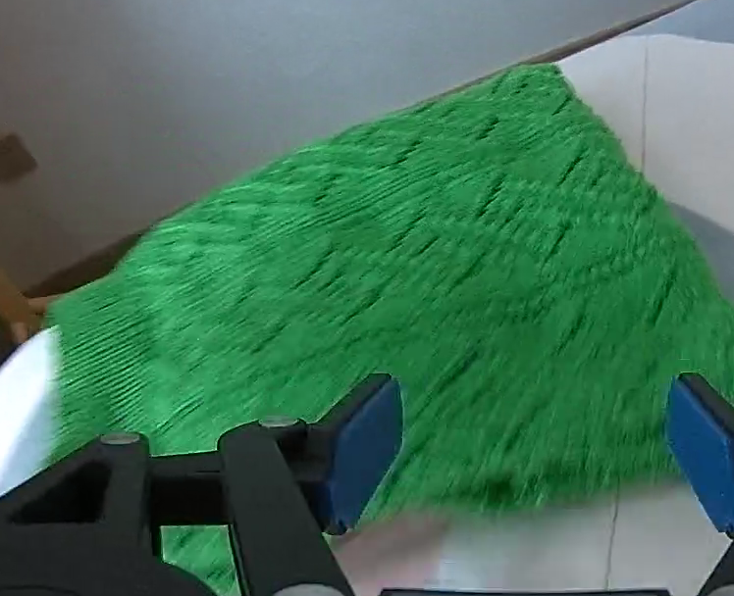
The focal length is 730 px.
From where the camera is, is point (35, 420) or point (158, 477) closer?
point (158, 477)

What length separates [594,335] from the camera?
0.22 meters

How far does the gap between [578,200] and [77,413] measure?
0.22 meters

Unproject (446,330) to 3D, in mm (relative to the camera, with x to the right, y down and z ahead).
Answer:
(26, 11, 243)

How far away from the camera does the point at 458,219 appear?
0.896 ft

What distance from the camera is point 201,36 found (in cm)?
115.3

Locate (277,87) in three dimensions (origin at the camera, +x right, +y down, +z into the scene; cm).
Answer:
(-16.6, -36.2, 124.7)

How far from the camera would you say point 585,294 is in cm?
23.6

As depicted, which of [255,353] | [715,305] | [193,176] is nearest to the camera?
[715,305]

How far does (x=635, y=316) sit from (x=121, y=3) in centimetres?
110.0

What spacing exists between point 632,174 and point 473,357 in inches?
3.87

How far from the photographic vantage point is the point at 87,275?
1.39 metres

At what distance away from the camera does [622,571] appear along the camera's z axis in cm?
21.0

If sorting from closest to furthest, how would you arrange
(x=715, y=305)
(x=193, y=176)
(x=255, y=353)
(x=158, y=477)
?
(x=158, y=477) < (x=715, y=305) < (x=255, y=353) < (x=193, y=176)

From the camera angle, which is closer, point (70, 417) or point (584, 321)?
point (584, 321)

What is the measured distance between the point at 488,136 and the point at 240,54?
994 mm

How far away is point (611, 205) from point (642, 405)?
82mm

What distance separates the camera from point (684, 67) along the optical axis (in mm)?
355

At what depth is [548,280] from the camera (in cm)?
24.4

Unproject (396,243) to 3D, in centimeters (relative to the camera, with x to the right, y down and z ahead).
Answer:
(1.1, -2.0, 27.5)

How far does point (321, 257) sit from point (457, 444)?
10.0 cm

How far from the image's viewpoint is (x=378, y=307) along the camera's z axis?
258 millimetres

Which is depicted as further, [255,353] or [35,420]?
[35,420]
